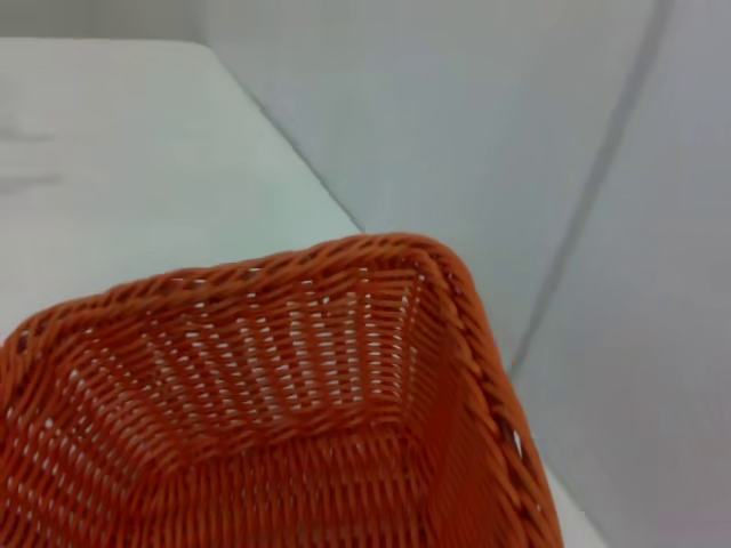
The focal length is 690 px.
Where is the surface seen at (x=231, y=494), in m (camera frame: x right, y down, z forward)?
(-0.073, 0.114, 0.360)

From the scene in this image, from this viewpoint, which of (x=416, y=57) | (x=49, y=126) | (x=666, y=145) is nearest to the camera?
(x=666, y=145)

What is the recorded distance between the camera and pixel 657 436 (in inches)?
12.91

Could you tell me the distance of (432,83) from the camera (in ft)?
1.454

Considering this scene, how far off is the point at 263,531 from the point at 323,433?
0.067 m

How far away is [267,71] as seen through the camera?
2.249 feet

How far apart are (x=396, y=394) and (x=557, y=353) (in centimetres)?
9.2

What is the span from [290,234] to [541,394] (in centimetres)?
24.8

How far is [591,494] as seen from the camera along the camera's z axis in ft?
1.229

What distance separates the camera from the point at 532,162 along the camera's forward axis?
0.372 meters

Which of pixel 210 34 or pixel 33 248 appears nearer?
pixel 33 248

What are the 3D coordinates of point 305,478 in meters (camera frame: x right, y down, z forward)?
(-0.036, 0.109, 0.371)

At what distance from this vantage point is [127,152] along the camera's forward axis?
621mm

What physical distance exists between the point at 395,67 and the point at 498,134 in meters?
0.120

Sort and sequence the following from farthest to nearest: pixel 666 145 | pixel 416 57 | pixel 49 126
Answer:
1. pixel 49 126
2. pixel 416 57
3. pixel 666 145

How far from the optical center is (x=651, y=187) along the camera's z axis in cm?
30.8

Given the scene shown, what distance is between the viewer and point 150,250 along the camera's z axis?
0.509 metres

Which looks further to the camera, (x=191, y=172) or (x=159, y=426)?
(x=191, y=172)

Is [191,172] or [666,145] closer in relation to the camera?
[666,145]

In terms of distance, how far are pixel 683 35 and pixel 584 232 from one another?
102 mm

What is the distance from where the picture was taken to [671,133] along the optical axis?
0.966 ft

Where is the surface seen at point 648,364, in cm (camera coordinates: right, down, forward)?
(12.8, 4.2, 32.6)

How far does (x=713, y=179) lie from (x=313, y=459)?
241mm
